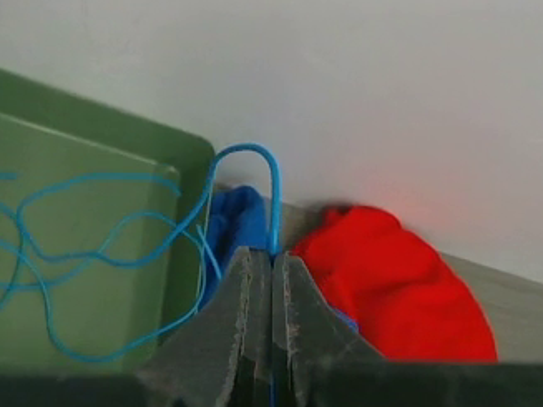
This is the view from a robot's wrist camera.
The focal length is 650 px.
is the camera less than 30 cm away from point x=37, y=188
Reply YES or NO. NO
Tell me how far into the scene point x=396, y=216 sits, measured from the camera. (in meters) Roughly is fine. ~0.58 m
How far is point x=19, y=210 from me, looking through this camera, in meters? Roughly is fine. ~0.45 m
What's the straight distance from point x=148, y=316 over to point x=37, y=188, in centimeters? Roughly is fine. ~12 cm
